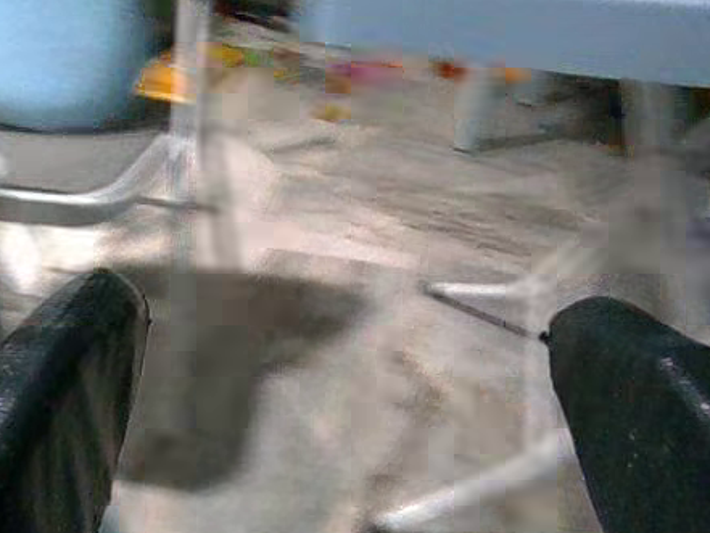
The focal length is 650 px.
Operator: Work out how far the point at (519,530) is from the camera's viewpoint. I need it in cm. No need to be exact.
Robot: 90 cm
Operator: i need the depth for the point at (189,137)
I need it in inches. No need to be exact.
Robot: 37 in
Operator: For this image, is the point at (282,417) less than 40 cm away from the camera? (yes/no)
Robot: No
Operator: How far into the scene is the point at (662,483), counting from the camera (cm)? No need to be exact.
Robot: 8 cm
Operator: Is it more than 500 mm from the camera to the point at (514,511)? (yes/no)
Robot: Yes
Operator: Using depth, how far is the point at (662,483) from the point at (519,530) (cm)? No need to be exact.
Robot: 91 cm
